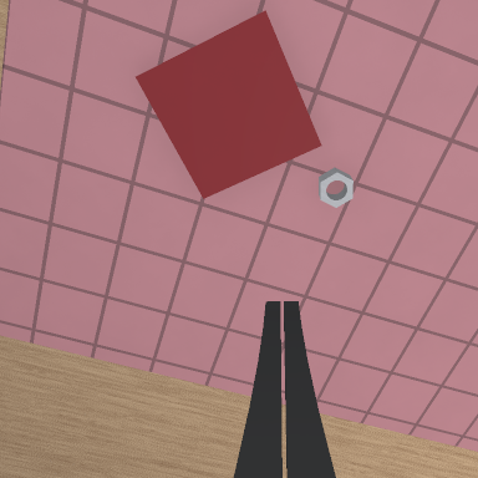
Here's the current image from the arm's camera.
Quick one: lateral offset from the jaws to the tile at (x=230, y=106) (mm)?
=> Left: 36 millimeters
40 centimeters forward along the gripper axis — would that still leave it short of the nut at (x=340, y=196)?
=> No
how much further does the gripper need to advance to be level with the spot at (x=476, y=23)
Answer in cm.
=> Approx. 25 centimeters
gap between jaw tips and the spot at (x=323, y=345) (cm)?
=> Approx. 32 centimeters
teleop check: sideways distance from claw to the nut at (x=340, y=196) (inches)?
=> Right: 2 inches
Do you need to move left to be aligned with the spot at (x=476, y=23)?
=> No
